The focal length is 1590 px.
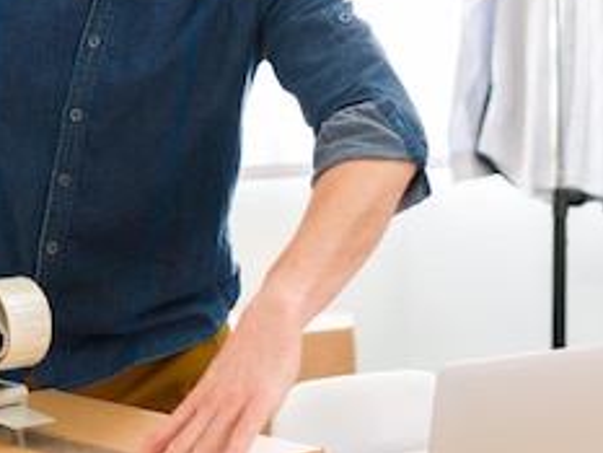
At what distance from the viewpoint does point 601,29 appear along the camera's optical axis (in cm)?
329

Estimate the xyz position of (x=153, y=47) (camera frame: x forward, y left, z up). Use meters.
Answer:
(1.67, 0.16, 0.19)

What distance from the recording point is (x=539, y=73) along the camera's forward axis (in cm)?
338

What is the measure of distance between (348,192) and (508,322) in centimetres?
263

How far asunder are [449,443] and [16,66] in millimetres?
614

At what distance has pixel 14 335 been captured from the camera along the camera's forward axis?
51.5 inches

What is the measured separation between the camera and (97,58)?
166 cm

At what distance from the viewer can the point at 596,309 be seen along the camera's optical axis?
4191mm

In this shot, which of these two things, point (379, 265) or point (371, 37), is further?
point (379, 265)

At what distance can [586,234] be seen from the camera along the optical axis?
4166mm

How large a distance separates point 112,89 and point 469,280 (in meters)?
2.44

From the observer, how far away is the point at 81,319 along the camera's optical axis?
5.54 ft

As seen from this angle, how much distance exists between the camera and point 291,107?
3667 millimetres

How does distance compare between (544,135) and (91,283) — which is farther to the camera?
(544,135)

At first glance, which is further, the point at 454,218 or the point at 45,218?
the point at 454,218

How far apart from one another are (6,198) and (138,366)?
232 mm

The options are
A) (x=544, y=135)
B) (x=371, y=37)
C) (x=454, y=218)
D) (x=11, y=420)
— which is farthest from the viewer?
(x=454, y=218)

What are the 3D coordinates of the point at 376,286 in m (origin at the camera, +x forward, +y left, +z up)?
(3.92, -0.18, -0.14)

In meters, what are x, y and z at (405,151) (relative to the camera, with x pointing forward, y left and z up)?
(1.53, -0.10, 0.07)

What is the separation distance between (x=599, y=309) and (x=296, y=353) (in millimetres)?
2934

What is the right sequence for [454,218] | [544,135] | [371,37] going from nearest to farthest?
[371,37] → [544,135] → [454,218]

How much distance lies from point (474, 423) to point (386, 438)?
70 cm

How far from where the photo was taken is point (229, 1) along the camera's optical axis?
1681 millimetres
